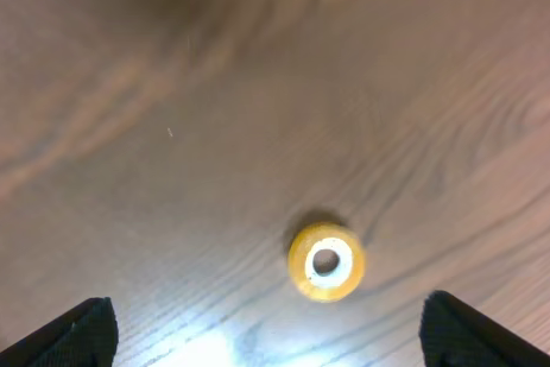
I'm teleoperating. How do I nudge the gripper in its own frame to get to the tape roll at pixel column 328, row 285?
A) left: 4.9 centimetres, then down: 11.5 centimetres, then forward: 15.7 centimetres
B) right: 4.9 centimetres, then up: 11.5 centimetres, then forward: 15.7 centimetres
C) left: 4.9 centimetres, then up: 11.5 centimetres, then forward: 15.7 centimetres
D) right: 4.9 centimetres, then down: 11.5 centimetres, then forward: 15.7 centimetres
D
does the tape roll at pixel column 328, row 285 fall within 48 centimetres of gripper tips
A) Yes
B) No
A
